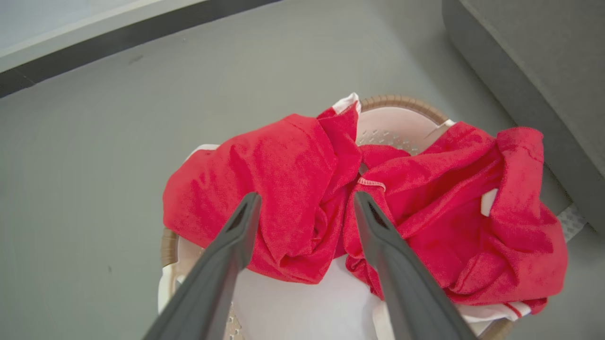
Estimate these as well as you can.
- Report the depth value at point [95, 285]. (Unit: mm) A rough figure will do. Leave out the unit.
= 309
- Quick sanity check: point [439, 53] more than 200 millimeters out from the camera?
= yes
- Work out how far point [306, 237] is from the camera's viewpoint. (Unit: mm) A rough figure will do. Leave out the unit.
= 198
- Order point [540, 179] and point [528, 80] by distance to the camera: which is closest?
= point [540, 179]
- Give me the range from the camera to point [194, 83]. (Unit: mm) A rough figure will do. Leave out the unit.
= 411
